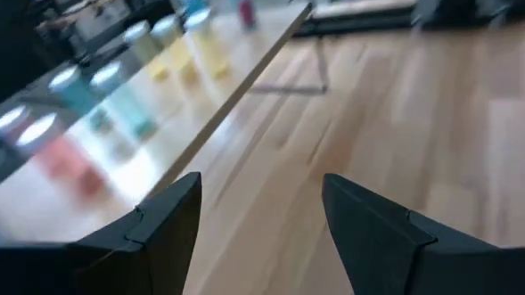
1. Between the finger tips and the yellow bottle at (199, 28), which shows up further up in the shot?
the yellow bottle at (199, 28)
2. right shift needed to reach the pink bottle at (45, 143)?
no
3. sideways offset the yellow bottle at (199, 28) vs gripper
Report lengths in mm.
left by 51 mm
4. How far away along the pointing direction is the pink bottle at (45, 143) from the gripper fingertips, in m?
0.088 m
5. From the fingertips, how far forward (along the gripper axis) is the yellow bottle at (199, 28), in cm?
19.6 cm
